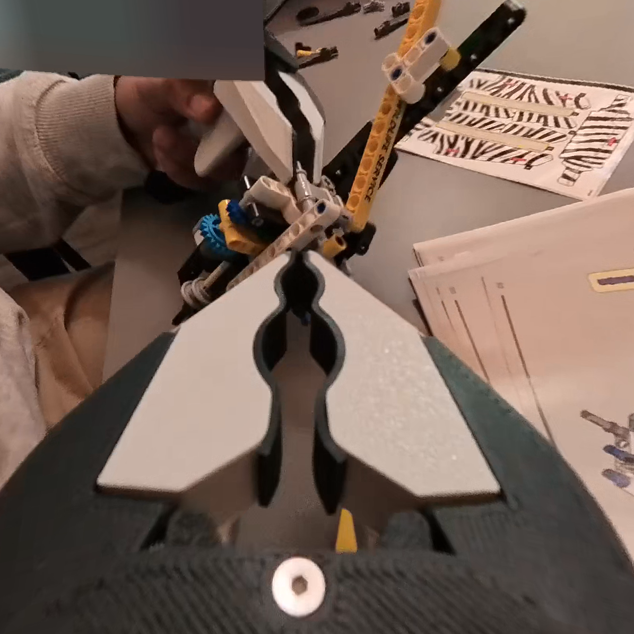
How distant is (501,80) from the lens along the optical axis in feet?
1.007

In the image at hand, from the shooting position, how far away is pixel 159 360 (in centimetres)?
8.7

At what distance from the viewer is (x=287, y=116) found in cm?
21.5

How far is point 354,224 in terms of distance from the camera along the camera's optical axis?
0.180 metres

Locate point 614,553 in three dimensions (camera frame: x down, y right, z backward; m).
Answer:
(0.031, 0.040, -0.061)

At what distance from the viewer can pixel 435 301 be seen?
0.223 m

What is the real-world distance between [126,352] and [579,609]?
24.6 cm

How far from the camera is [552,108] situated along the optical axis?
280mm

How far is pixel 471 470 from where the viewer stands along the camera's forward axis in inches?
2.74

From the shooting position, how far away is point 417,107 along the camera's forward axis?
0.565 ft

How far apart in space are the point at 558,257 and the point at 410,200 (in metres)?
0.090

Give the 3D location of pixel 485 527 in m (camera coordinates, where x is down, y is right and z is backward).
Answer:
(0.029, 0.023, -0.063)

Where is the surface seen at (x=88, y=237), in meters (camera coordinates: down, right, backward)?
(-0.293, -0.816, -1.480)

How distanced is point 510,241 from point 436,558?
0.211 m

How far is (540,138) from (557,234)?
0.264 ft

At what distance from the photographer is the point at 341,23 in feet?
1.351
